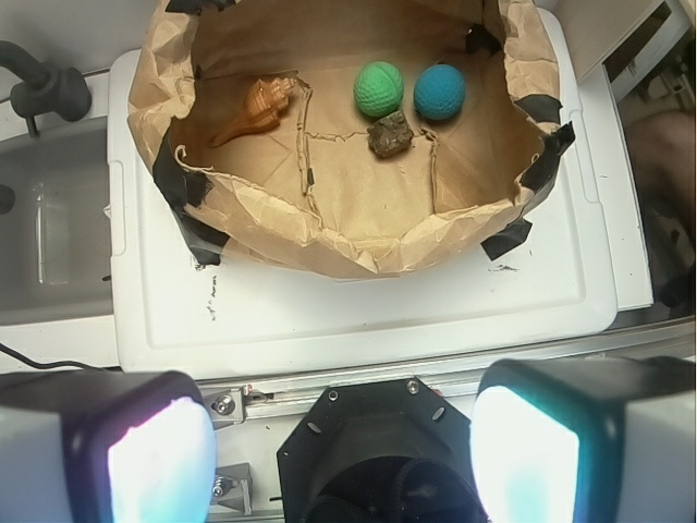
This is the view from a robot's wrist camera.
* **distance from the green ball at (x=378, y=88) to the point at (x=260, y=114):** 95 millimetres
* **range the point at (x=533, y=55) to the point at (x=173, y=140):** 207 millimetres
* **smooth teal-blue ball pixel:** (x=441, y=92)
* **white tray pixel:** (x=359, y=316)
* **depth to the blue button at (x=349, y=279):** Not in this picture
